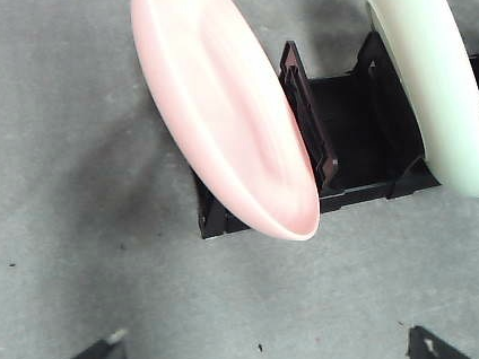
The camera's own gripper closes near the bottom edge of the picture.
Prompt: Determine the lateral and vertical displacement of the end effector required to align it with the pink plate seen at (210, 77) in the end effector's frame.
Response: left by 0.037 metres; up by 0.043 metres

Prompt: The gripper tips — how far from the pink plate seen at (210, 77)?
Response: 0.236 metres

